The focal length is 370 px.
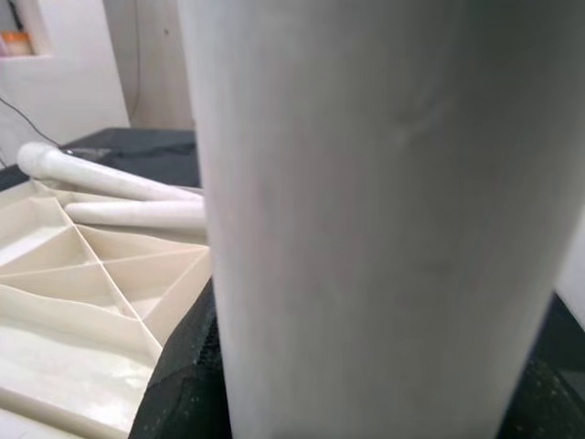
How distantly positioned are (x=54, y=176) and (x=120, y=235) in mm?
183

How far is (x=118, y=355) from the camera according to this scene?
0.272 m

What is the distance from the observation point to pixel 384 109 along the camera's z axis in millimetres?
43

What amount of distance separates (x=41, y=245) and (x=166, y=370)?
36.8cm

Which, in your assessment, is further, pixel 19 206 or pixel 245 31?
pixel 19 206

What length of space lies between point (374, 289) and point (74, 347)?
0.299 m

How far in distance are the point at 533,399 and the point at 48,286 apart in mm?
356

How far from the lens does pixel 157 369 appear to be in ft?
0.212

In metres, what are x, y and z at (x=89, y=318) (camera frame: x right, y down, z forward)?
(-0.154, 0.075, 0.283)

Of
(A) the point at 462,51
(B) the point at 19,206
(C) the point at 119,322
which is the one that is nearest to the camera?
(A) the point at 462,51

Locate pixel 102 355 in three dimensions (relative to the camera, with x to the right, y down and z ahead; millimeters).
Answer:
(-139, 99, 273)

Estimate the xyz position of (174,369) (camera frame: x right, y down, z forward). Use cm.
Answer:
(-2.0, 2.5, 6.2)

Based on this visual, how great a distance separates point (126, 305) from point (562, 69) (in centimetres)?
31.1

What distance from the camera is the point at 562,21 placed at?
0.040 m

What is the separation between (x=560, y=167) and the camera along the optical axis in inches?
1.93

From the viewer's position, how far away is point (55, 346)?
281 millimetres

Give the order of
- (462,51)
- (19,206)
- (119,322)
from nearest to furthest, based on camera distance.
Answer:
(462,51)
(119,322)
(19,206)

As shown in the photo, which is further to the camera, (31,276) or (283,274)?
(31,276)

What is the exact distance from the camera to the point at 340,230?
0.165 ft

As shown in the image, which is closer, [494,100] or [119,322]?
[494,100]

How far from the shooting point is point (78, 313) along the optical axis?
285 mm

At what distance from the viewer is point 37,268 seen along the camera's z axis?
34.3cm
